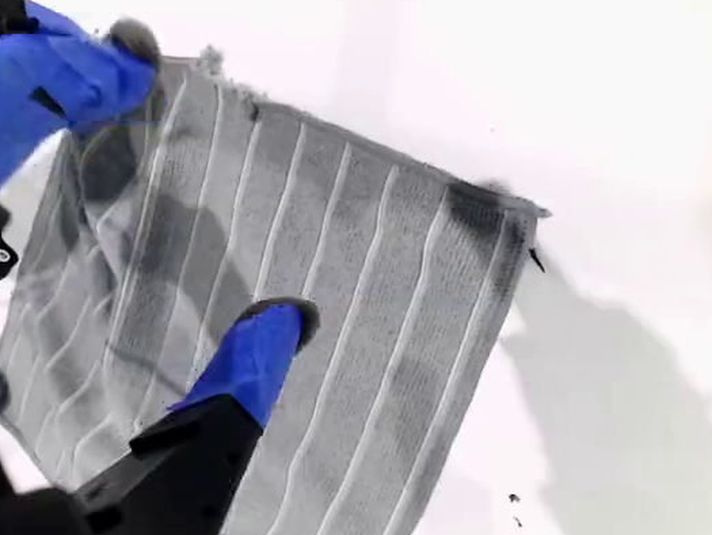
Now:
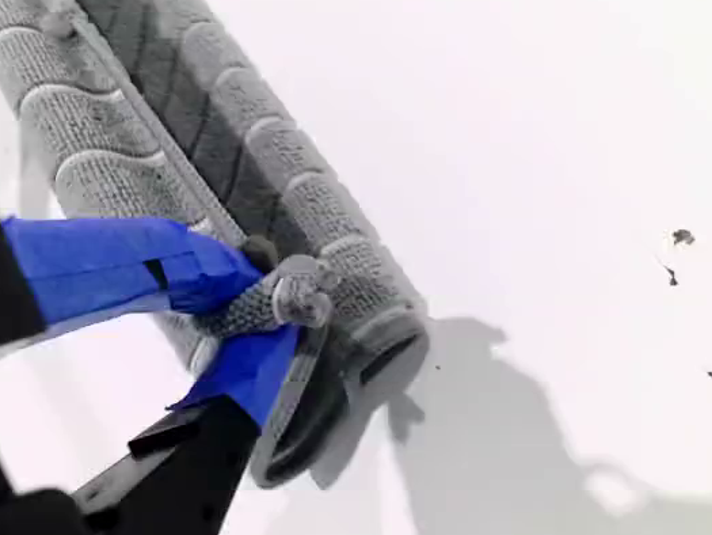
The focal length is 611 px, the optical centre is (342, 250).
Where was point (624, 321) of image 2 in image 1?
out of view
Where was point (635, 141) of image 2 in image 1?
[521, 476]
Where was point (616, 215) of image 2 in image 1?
[527, 524]
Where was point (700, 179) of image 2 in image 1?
[565, 497]
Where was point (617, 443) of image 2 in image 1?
out of view
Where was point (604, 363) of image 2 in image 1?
out of view
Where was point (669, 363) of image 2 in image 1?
out of view
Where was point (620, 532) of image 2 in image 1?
out of view
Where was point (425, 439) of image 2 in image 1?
out of view
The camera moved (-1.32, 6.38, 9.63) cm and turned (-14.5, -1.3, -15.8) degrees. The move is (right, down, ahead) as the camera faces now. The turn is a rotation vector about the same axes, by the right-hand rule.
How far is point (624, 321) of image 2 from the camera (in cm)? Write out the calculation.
In image 1: out of view, so can't triangulate
Estimated depth ≈ 14.3 cm
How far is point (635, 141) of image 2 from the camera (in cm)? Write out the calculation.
In image 1: (521, 476)
Lens distortion: small
With the camera's turn undone = (521, 476) rotated by (14.5, 1.3, 15.8) degrees = (480, 353)
Parallax in y = 353 - 141 = 212 px
Pixels from centre = 353 - 250 = 103 px
Depth = (focal length * move down - pixels from centre * move ahead) / parallax = (611 * 6.38 - 103 * 9.63) / 212 = (3898.18 - 991.89) / 212 = 2906.29 / 212 = 13.7 cm
